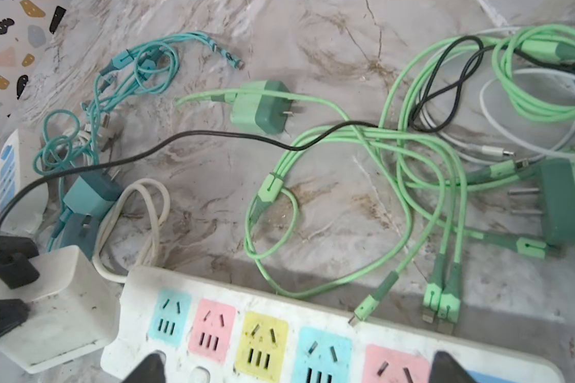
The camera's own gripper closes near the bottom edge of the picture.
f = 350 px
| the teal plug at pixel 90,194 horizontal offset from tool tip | 22 cm left. |
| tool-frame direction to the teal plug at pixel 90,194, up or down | Down. |
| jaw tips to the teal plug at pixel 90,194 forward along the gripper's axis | 25 cm. |
